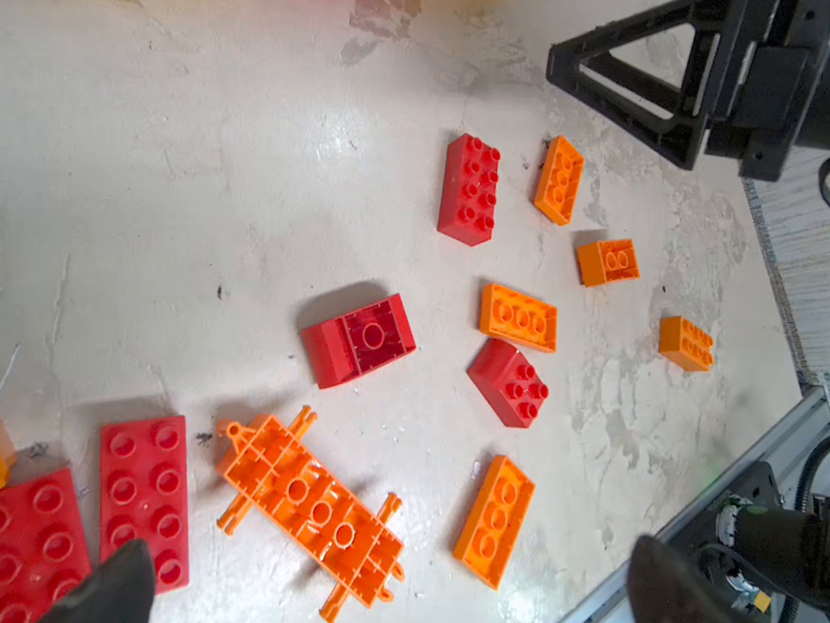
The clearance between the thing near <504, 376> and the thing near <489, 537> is 0.8 in.
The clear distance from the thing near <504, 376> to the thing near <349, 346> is 2.3 in.
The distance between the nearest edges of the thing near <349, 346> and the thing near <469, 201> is 2.6 in.
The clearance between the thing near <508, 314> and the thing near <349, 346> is 2.6 in.
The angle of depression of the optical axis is 55 deg.
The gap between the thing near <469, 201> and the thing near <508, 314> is 1.1 in.
